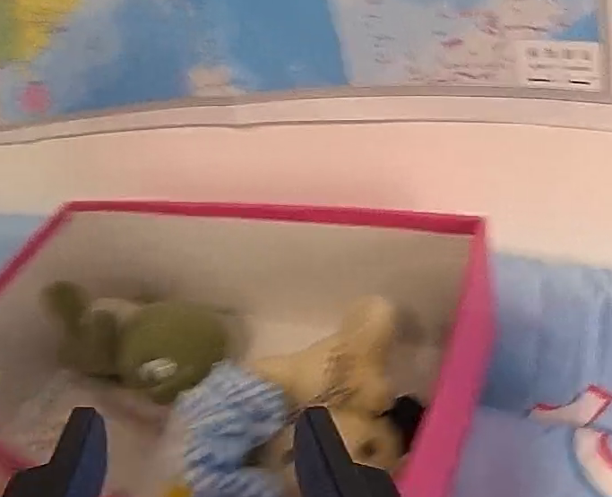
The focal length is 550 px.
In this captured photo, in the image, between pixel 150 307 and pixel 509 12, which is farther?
pixel 150 307

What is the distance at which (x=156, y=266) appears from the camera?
0.371m

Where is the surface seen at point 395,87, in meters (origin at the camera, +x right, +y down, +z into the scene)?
(0.047, -0.081, 0.272)

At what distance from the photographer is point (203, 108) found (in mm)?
335

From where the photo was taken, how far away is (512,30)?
8.94 inches

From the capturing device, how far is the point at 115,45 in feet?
1.091

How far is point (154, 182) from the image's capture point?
15.78 inches

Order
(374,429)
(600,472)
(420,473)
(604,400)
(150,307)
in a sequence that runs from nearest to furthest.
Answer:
(420,473)
(374,429)
(600,472)
(604,400)
(150,307)

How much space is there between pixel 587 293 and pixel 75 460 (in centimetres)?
25.1

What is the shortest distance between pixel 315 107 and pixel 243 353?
0.513 feet

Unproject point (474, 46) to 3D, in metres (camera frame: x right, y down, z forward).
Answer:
(0.082, -0.094, 0.240)

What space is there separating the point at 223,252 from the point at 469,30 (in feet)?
0.623

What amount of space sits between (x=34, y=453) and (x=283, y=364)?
18.0 centimetres

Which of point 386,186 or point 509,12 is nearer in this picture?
point 509,12

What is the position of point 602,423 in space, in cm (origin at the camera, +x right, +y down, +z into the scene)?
(16.2, 8.8, 25.5)

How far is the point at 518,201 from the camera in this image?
27.7 cm

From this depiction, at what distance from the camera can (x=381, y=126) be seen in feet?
0.954

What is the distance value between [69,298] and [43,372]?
0.077 meters

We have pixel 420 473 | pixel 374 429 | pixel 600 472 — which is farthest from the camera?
pixel 600 472

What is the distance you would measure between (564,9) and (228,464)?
233 millimetres

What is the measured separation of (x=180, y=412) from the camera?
243mm

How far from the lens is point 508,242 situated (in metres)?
0.294

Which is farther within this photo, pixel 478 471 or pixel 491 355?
pixel 491 355
